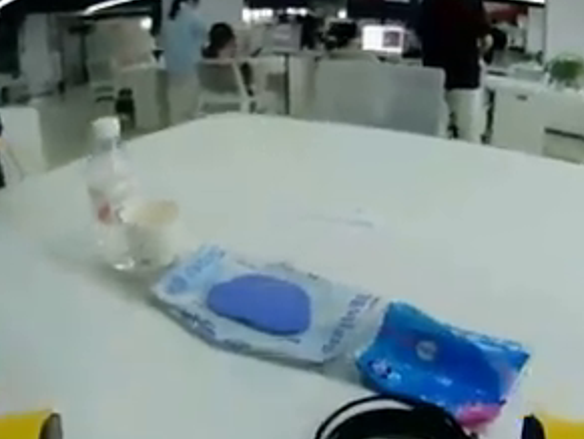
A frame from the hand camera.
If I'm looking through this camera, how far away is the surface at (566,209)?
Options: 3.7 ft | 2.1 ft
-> 2.1 ft
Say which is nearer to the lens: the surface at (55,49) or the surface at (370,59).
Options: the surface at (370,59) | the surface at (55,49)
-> the surface at (370,59)
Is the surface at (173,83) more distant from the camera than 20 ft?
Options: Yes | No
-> No
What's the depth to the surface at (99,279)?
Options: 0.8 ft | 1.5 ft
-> 1.5 ft
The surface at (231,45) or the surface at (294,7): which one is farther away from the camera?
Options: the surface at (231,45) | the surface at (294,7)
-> the surface at (294,7)
